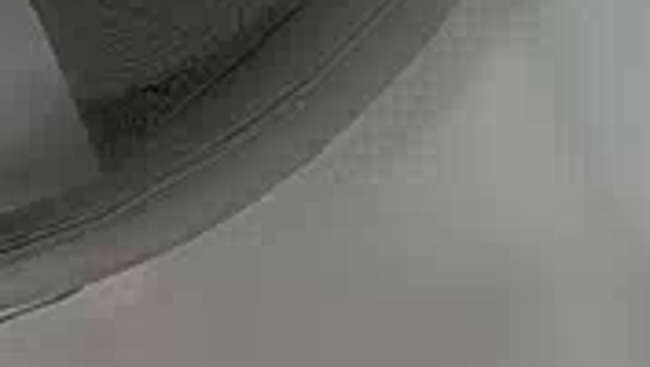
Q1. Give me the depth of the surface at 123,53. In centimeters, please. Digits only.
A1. 15.6

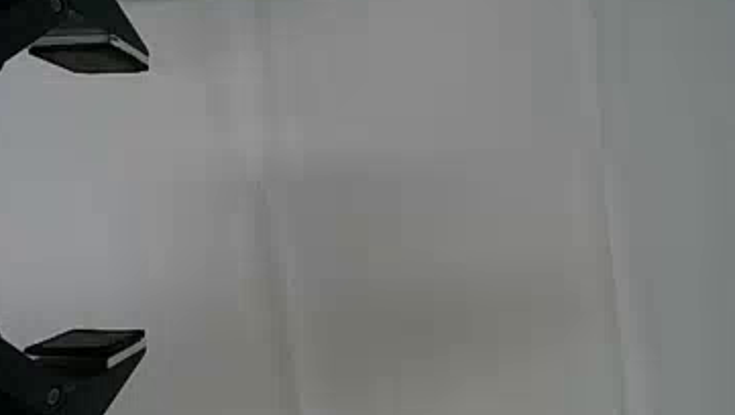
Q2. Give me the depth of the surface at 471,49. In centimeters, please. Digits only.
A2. 33.7

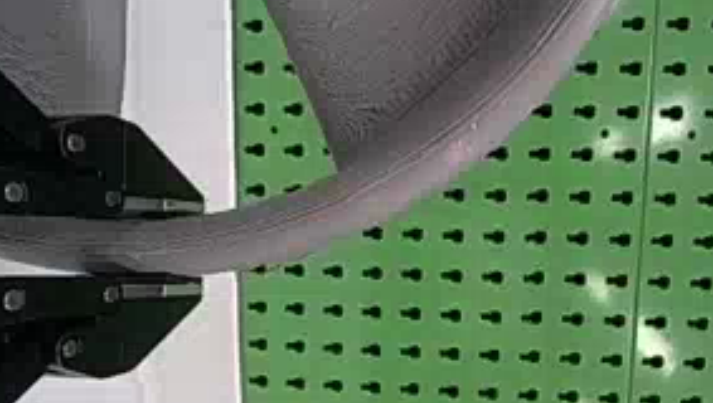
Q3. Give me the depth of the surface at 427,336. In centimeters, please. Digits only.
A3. 66.5

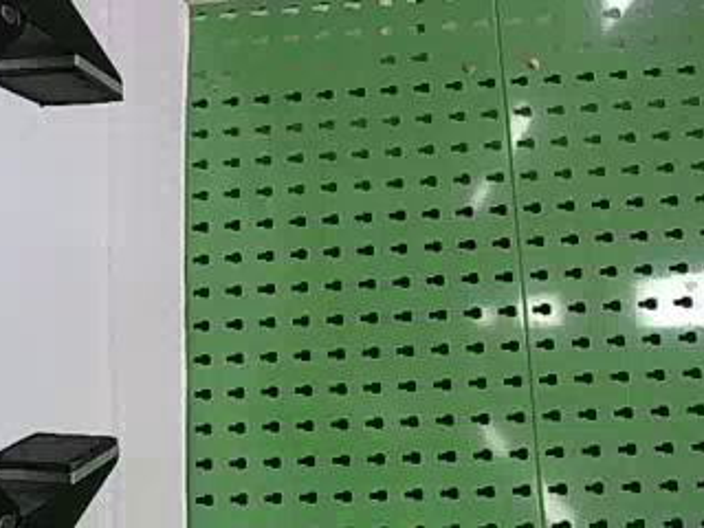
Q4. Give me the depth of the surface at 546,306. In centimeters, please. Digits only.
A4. 69.4

